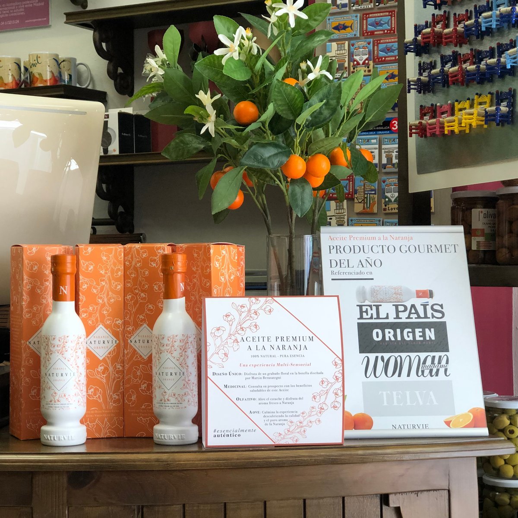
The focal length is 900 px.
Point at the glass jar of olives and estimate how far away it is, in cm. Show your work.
Location: (476, 223)
Edges: (469, 191), (484, 263)
Span in the image = √((484 − 469)² + (263 − 191)²) = 74 px
Actual span ≈ 13.5 cm
Depth = focal length × actual span / span in the image = 900 × 13.5 / 74 = 164.2 cm
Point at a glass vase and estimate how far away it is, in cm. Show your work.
Location: (293, 265)
Edges: (292, 235), (295, 295)
Span in the image = √((295 − 292)² + (295 − 235)²) = 60 px
Actual span ≈ 9.3 cm
Depth = focal length × actual span / span in the image = 900 × 9.3 / 60 = 139.5 cm
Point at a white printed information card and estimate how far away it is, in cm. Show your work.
Location: (406, 330)
Edges: (383, 228), (427, 436)
Span in the image = √((427 − 383)² + (436 − 228)²) = 213 px
Actual span ≈ 32.5 cm
Depth = focal length × actual span / span in the image = 900 × 32.5 / 213 = 137.3 cm
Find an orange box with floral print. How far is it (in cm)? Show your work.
Location: (29, 333)
Edges: (21, 438), (35, 246)
Span in the image = √((35 − 21)² + (438 − 246)²) = 193 px
Actual span ≈ 28.2 cm
Depth = focal length × actual span / span in the image = 900 × 28.2 / 193 = 131.5 cm
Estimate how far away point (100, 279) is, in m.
1.322
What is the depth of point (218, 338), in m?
1.261
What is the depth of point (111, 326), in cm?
132.4
